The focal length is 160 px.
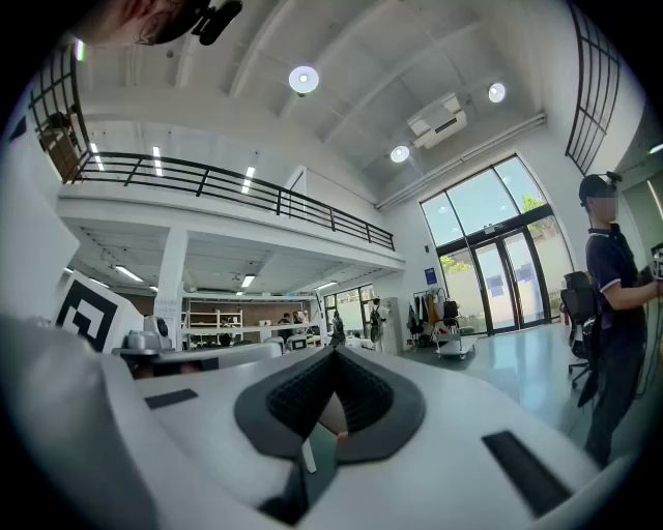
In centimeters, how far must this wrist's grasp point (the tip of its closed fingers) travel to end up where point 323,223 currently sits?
354.5

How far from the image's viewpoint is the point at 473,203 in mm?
3458

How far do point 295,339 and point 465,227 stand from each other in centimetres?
511.2

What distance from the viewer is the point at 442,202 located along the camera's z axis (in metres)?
4.199

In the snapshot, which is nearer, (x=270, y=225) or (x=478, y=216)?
(x=270, y=225)

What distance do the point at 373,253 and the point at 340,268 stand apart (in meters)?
0.988

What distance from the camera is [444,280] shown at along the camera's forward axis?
3969mm

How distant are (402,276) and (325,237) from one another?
3149 mm

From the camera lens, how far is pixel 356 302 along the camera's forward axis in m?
6.293

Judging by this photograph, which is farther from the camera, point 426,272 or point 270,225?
point 426,272

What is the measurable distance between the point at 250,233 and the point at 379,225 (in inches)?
167.13

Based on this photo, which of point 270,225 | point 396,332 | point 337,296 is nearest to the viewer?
point 270,225

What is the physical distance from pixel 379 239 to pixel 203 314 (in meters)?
7.104

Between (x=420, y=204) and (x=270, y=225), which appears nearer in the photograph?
(x=270, y=225)

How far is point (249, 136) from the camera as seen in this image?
284.1cm

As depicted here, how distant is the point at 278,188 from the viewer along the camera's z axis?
9.277ft

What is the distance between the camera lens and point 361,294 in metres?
6.183

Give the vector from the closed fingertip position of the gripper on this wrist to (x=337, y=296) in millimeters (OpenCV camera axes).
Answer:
(85, 1399, 7089)

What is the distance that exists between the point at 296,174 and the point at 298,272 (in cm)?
297.8

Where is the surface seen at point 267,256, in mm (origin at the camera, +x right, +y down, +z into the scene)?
(-1423, -199, 3114)

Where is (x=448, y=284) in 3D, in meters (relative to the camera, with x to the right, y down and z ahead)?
(3.239, 0.534, 3.907)

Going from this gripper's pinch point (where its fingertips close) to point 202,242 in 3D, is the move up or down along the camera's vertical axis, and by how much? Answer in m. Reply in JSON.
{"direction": "up", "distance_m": 0.477}

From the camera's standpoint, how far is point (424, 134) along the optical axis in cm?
297.9

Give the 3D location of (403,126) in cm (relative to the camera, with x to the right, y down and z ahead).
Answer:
(197.9, -405.5, 342.5)

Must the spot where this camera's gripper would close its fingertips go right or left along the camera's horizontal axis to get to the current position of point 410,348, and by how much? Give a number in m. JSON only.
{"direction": "right", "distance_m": 2.194}

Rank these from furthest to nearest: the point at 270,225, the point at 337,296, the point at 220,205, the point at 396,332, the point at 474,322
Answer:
the point at 337,296 > the point at 396,332 > the point at 474,322 > the point at 270,225 > the point at 220,205

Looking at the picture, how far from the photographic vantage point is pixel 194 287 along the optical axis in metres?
4.671
